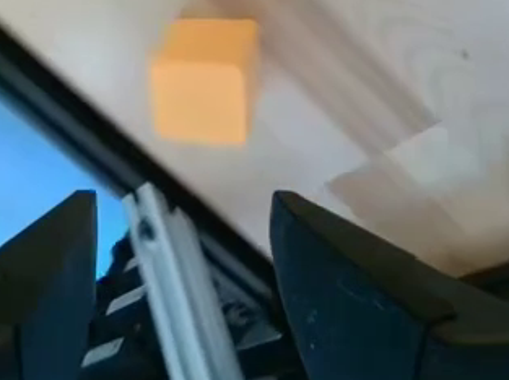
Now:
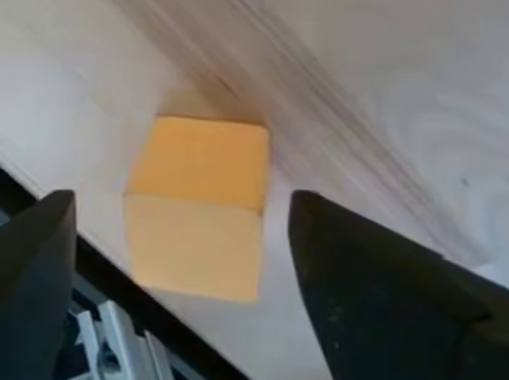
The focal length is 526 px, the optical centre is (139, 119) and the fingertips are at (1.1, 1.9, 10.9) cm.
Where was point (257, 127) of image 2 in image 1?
[249, 20]
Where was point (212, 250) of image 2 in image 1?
[211, 101]
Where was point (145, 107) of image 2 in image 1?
[166, 14]
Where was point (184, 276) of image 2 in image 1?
[190, 129]
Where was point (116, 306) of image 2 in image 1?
[152, 186]
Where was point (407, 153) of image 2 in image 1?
[363, 36]
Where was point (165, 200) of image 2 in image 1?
[175, 64]
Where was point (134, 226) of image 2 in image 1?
[154, 87]
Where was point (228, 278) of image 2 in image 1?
[221, 126]
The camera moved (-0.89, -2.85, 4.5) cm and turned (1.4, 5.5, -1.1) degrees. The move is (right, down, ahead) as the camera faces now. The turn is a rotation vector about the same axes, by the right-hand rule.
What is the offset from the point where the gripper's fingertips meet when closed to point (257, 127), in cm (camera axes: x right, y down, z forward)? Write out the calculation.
Match in image 1: (249, 20)
Lens distortion: small
Without the rotation = (249, 20) rotated by (-1.4, -5.5, 1.1) degrees = (199, 36)
Disparity in y = 36 - 127 = -91 px
Pixels from centre = 36 - 119 = -83 px
Depth = (focal length * move down - pixels from centre * move ahead) / disparity = (526 * (-2.85) - (-83) * 4.5) / (-91) = (-1499.1 - (-373.5)) / (-91) = -1125.6 / (-91) = 12.4 cm
Right of the camera = (x - centre x) * depth / focal length = (257 - 139) * 12.4 / 526 = 2.8 cm
Down from the camera = (y - centre y) * depth / focal length = (127 - 119) * 12.4 / 526 = 0.2 cm
Offset = (right, down, depth) - fingertips = (2.8, 0.2, 12.4) - (1.1, 1.9, 10.9) = (1.7, -1.7, 1.5) cm
Would closing now pinch that exact spot? no
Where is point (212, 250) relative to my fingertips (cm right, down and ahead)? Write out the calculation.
Match in image 1: (211, 101)
Lens distortion: small
Without the rotation = (211, 101) rotated by (-1.4, -5.5, 1.1) degrees = (160, 115)
Disparity in y = 115 - 250 = -135 px
Pixels from centre = 115 - 119 = -4 px
Depth = (focal length * move down - pixels from centre * move ahead) / disparity = (526 * (-2.85) - (-4) * 4.5) / (-135) = (-1499.1 - (-18)) / (-135) = -1481.1 / (-135) = 11.0 cm
Right of the camera = (x - centre x) * depth / focal length = (212 - 139) * 11.0 / 526 = 1.5 cm
Down from the camera = (y - centre y) * depth / focal length = (250 - 119) * 11.0 / 526 = 2.7 cm
Offset = (right, down, depth) - fingertips = (1.5, 2.7, 11.0) - (1.1, 1.9, 10.9) = (0.4, 0.8, 0.1) cm
Would closing now pinch that exact spot? yes
